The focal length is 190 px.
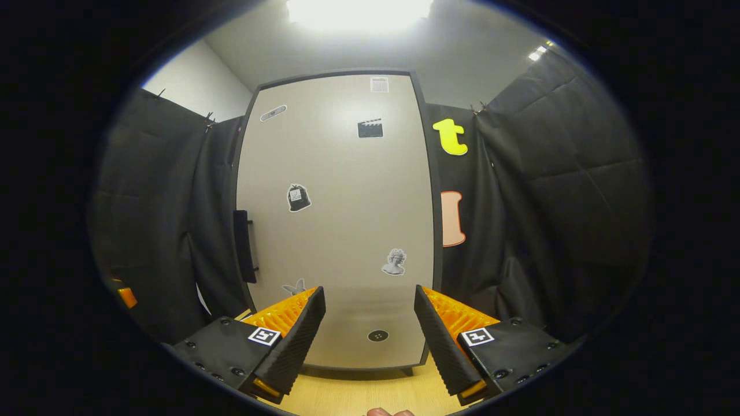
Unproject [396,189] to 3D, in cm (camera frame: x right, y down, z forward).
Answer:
(4.2, -4.3, 30.1)

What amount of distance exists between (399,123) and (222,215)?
1018 mm

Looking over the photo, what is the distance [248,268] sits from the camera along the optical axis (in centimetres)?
25.5

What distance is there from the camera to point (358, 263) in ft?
0.982

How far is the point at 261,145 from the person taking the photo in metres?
0.296

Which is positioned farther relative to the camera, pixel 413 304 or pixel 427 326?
pixel 413 304

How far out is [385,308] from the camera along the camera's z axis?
0.303 metres

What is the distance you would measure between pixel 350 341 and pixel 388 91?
61.1cm

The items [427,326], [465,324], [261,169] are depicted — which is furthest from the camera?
[261,169]

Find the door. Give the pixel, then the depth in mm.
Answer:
[341,231], 298 mm

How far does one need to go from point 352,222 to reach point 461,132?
0.983 metres

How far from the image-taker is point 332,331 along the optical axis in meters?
0.303

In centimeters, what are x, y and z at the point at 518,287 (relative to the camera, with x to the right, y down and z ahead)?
(61.1, 35.2, 51.6)

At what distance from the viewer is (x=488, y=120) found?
2.498 feet

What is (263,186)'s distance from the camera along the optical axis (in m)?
0.294

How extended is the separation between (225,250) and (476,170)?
4.707 ft

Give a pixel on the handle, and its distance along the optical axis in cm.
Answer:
(244, 246), 25.4 cm

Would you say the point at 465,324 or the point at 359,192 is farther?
the point at 359,192

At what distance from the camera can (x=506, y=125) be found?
637 millimetres
